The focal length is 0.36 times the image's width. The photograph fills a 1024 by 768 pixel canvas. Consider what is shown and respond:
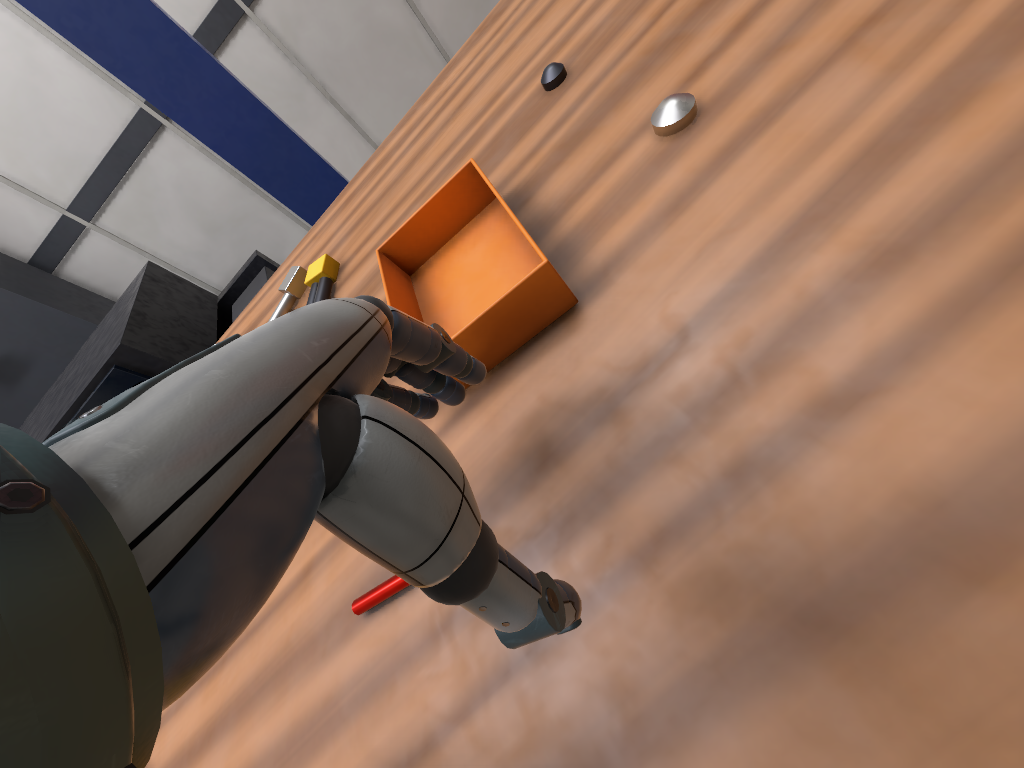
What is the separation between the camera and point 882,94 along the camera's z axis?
0.207 meters

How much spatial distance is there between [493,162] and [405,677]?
0.433 m

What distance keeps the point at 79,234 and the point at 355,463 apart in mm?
2728

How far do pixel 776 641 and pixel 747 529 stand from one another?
39mm

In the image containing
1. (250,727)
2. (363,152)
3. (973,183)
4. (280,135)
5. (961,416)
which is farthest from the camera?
(363,152)

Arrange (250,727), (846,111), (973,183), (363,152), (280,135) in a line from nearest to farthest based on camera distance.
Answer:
(973,183)
(846,111)
(250,727)
(280,135)
(363,152)

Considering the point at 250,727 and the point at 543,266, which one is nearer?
the point at 543,266

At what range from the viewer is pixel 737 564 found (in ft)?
0.527

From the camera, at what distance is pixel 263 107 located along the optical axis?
1038mm

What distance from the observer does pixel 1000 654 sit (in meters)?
0.118

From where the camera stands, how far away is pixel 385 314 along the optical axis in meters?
0.127

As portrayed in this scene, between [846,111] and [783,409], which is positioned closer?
[783,409]

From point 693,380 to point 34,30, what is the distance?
260.9cm

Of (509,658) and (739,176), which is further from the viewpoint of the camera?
(739,176)

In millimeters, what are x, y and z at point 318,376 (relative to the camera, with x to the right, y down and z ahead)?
(-39, -2, 80)

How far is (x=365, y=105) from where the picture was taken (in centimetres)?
207.0

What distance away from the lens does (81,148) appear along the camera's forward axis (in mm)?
1685

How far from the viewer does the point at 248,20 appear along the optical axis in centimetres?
170.5

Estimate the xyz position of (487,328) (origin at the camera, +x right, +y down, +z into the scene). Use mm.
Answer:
(-16, -36, 253)

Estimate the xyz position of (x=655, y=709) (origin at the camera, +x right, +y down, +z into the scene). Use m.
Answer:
(0.057, 0.129, 0.156)

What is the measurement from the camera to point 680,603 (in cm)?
16.6

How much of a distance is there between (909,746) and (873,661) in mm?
21

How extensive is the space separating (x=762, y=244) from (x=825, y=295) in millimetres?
44
